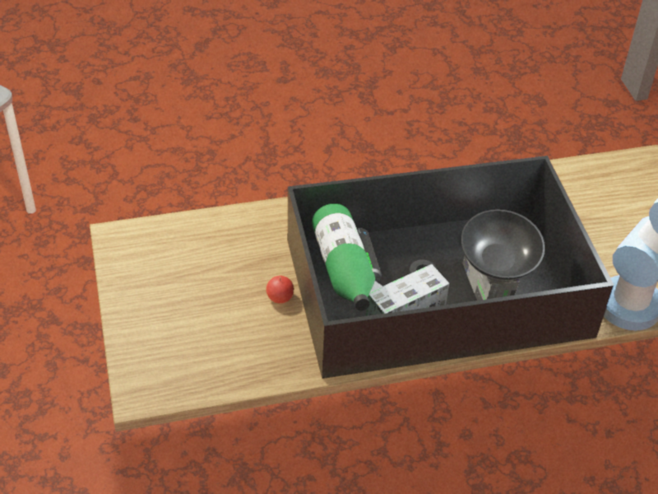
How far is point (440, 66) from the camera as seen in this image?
159.68 inches

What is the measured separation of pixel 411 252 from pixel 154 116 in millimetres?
1592

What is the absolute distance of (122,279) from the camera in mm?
2428

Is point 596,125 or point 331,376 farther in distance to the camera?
point 596,125

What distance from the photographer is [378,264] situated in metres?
2.478

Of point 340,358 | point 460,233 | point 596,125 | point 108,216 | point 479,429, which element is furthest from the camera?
point 596,125

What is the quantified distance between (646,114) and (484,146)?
62.3 centimetres

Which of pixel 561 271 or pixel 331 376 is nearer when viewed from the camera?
pixel 331 376

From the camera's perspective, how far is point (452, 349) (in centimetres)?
227.6

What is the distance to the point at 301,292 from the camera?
2.397 m

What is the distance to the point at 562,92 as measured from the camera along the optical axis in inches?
156.28

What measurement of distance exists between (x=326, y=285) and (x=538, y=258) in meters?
0.465

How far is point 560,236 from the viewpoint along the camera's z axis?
8.070 feet

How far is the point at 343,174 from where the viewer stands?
3.631 m

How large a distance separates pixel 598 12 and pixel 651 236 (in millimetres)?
2336

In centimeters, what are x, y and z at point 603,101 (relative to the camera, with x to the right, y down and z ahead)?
(98.2, -52.0, 394.0)

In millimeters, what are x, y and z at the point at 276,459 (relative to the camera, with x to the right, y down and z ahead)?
(-136, 552, 2868)
